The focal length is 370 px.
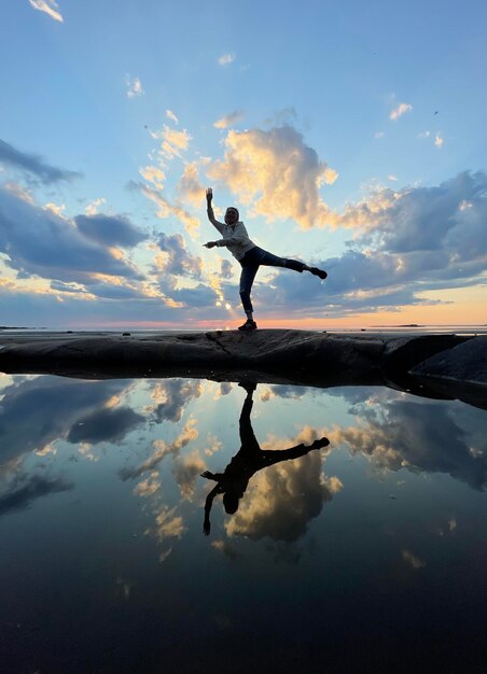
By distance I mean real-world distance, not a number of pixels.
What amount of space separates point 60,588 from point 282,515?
0.83m

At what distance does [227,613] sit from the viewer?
0.99m

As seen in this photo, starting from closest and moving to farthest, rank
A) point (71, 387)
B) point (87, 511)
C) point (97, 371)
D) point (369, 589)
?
point (369, 589) < point (87, 511) < point (71, 387) < point (97, 371)

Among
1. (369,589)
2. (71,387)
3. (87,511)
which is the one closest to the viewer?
(369,589)

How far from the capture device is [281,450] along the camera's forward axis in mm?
2357

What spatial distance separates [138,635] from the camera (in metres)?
0.92

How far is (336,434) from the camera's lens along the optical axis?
2.67m

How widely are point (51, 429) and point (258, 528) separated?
6.99 feet

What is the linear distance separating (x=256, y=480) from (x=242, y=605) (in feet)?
2.89

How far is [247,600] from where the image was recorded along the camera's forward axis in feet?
3.43

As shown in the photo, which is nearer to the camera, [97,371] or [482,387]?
[482,387]

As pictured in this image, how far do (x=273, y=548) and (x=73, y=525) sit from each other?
78cm

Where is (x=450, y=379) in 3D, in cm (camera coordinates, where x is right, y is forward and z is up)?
(320, 576, -66)

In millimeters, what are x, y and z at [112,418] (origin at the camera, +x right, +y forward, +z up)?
(-1116, 3180, -693)

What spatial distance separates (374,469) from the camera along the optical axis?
2.03 m

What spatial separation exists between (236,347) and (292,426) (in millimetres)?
4524

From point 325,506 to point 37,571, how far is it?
1.10 metres

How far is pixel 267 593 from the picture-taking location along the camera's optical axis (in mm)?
1065

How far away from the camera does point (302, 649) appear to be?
2.87 feet

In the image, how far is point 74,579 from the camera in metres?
1.14

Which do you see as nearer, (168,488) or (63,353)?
(168,488)

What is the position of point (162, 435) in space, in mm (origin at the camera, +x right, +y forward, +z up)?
(-585, 2682, -709)

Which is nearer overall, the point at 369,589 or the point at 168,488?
the point at 369,589
